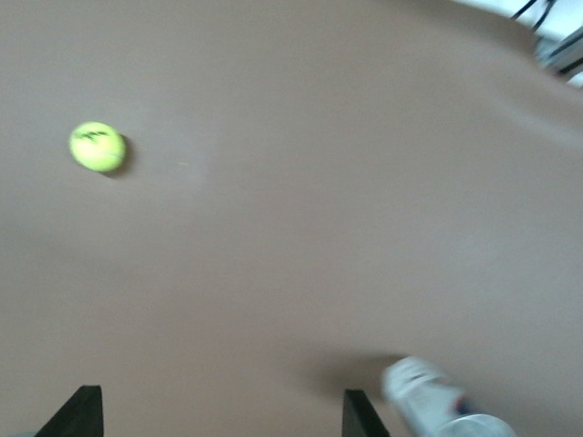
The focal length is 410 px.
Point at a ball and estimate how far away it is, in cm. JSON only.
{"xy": [96, 144], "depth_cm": 56.9}
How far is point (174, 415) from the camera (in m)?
0.644
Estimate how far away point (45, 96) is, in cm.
62.8
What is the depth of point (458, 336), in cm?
60.4
